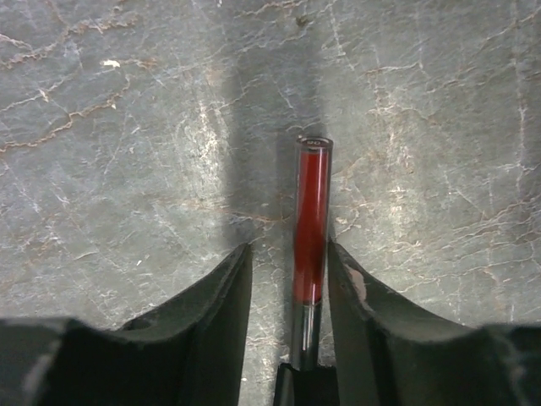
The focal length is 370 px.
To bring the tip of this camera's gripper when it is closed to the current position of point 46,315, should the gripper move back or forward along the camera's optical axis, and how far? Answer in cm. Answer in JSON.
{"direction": "forward", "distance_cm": 2.5}

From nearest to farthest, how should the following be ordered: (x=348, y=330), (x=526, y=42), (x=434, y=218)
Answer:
(x=348, y=330) → (x=526, y=42) → (x=434, y=218)

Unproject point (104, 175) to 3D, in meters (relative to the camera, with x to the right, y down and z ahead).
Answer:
(-0.062, -0.010, 0.142)

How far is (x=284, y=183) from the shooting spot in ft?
0.454

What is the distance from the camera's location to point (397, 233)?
14.5 cm

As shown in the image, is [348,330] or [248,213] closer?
[348,330]

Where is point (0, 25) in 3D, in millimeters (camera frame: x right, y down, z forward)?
(-86, -56, 121)

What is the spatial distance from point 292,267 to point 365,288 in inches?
2.42

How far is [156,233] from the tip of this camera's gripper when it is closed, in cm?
5.4

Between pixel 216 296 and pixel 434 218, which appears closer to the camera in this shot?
pixel 216 296

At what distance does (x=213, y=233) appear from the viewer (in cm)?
15.0

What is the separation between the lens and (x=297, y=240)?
14.2 centimetres

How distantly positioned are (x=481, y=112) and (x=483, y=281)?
75 mm

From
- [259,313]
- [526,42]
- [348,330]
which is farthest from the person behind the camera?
[259,313]

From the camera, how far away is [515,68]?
11.6 cm

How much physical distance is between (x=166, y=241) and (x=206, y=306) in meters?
0.075

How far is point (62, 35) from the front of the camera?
12.1 centimetres

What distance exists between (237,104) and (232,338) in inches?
2.99

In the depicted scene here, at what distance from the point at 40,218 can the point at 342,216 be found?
12.1 centimetres

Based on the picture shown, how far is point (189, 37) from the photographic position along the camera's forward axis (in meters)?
0.119

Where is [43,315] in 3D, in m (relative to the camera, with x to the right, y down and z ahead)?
(-0.105, 0.052, 0.174)

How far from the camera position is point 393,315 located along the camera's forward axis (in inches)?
2.96

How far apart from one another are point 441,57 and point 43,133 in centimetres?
14.1

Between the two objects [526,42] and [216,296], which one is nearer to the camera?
[216,296]

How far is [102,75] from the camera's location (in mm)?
126

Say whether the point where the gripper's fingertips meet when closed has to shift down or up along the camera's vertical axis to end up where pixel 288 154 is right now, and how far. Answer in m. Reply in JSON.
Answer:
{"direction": "up", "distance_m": 0.037}

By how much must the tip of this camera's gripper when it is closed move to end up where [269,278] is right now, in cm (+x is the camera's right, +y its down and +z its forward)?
(-0.8, 1.4, 0.9)
